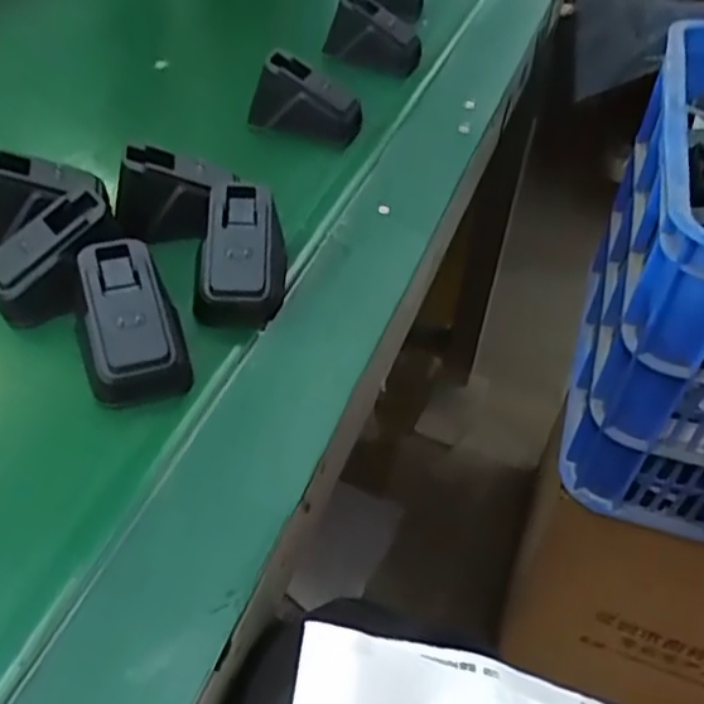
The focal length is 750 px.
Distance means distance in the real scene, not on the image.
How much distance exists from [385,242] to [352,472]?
80.9cm

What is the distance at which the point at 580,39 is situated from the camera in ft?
2.666

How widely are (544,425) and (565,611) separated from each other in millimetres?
420

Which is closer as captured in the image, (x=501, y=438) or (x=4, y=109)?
(x=501, y=438)

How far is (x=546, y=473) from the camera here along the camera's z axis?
121.9cm

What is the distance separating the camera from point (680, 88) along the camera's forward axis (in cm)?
63.0

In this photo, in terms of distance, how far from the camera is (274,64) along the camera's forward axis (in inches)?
18.58

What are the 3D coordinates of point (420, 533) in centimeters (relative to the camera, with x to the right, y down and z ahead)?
(11.1, 29.1, 120.8)

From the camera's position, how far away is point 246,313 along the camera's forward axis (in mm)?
355

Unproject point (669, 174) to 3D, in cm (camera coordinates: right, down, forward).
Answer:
(21.9, -12.3, 51.9)

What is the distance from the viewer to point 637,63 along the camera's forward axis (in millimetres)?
823

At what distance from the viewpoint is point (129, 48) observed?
46.35 inches

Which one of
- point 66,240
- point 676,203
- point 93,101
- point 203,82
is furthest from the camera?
point 93,101

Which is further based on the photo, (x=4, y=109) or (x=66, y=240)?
(x=4, y=109)

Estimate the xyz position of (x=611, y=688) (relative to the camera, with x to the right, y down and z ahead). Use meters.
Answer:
(0.286, 0.371, 0.829)

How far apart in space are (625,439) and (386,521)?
0.554 meters

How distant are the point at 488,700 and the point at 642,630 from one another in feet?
1.996

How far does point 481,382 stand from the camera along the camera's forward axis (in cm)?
121.8

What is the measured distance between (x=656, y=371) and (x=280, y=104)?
331mm

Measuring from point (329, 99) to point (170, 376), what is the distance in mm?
233

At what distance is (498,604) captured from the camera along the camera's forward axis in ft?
3.952

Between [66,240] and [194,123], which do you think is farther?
[194,123]

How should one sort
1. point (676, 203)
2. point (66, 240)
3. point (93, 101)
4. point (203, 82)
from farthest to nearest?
point (93, 101) > point (203, 82) > point (676, 203) > point (66, 240)
